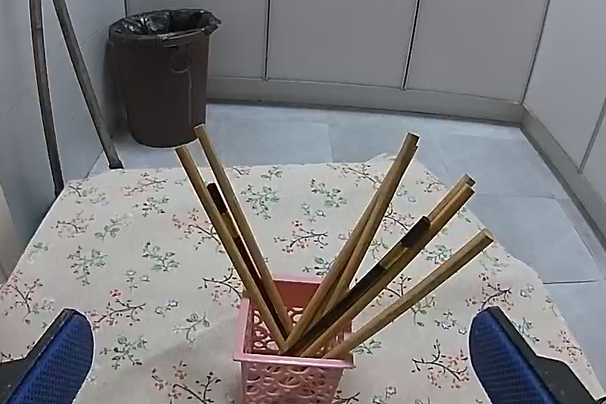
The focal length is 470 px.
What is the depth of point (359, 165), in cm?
61.9
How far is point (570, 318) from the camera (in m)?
0.755
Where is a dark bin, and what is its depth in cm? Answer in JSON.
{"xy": [160, 51], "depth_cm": 100.8}
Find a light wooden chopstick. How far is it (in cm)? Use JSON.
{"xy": [239, 214], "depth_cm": 31.6}
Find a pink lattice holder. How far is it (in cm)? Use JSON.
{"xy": [293, 389], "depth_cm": 31.0}
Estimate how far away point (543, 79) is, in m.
1.200
